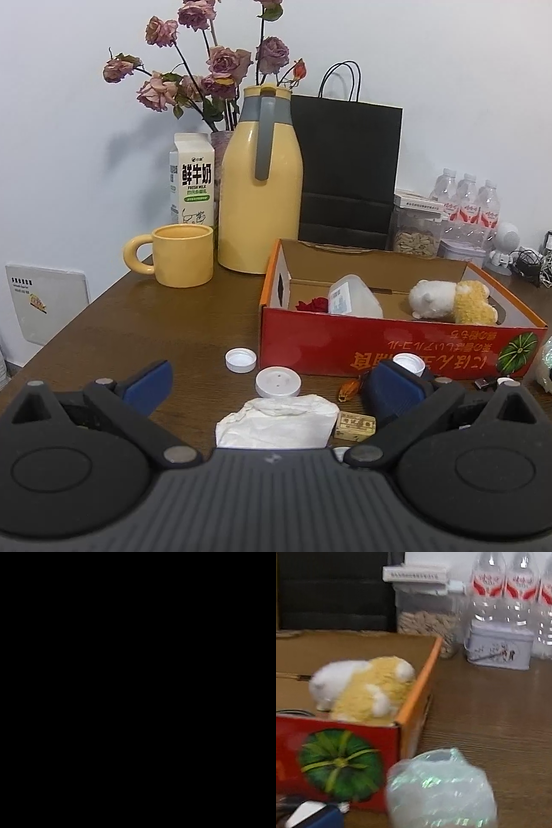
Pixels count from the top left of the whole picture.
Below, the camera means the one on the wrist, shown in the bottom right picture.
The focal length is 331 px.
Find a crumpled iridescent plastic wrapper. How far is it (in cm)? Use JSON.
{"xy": [442, 805], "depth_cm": 16.3}
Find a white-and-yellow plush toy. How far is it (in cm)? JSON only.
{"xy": [362, 688], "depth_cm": 26.6}
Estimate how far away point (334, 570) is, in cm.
49.2
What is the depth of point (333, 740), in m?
0.19
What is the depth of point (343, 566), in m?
0.49
